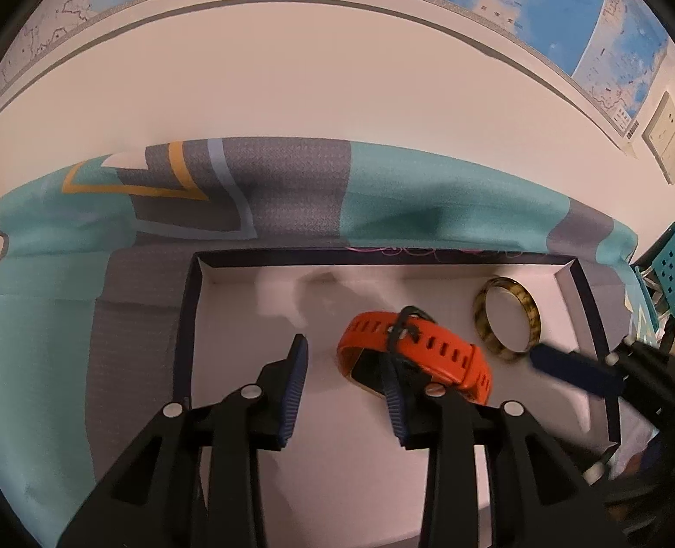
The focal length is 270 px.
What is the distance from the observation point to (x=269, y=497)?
9.1 cm

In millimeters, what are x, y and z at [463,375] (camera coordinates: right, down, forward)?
(47, 38, 88)

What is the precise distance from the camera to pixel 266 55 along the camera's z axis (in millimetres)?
109

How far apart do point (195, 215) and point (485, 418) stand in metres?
0.209

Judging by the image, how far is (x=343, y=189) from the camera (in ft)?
0.577

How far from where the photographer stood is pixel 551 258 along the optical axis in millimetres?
168

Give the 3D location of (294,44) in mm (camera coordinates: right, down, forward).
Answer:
(-24, -126, 105)

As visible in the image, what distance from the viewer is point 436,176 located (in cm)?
17.6

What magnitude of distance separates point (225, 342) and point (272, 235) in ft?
0.307

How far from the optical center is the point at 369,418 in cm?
11.9

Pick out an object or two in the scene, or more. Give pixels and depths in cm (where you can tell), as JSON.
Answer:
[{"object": "gold mottled bangle", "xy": [531, 312]}, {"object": "shallow white box", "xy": [190, 322], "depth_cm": 11.0}, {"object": "orange watch strap", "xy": [445, 353], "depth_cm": 9.2}]

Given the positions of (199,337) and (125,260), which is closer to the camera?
(199,337)

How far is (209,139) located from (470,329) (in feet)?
0.687

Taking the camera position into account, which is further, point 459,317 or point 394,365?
point 459,317

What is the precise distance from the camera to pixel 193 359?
0.106m

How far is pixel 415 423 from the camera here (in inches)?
2.60

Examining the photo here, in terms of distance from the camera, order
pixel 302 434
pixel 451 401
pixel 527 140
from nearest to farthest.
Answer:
pixel 451 401 < pixel 302 434 < pixel 527 140

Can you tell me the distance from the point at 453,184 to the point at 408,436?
0.177 metres
